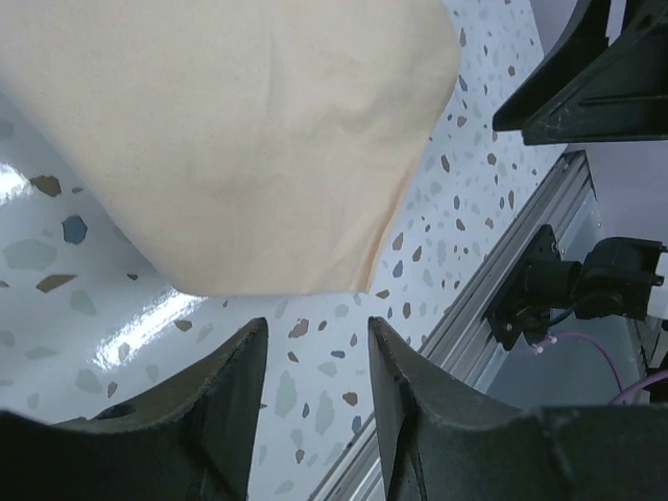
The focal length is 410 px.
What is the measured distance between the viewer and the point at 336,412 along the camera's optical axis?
1.133 ft

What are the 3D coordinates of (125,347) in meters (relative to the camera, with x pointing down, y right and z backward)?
(0.055, -0.128, -0.240)

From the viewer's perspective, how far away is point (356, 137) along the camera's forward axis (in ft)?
0.96

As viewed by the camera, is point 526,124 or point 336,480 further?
point 336,480

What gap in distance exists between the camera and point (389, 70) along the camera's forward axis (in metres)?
0.29

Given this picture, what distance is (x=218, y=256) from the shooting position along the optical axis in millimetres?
213

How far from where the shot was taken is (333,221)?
0.30 m

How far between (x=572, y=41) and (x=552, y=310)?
1.241ft

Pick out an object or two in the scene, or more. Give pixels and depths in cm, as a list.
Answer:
- sheet [241,136]: 21.6 cm

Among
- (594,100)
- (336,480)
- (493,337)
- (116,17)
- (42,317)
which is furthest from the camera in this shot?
(493,337)

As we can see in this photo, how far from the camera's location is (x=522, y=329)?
52.9 cm

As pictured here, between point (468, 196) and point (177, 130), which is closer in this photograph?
point (177, 130)

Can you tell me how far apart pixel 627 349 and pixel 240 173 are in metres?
0.95

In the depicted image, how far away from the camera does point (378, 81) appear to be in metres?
0.29

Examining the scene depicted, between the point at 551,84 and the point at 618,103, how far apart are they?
0.06m

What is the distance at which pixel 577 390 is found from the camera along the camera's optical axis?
0.68 m

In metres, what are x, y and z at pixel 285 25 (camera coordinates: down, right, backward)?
(-0.134, -0.032, -0.237)

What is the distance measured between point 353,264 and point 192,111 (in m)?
0.18
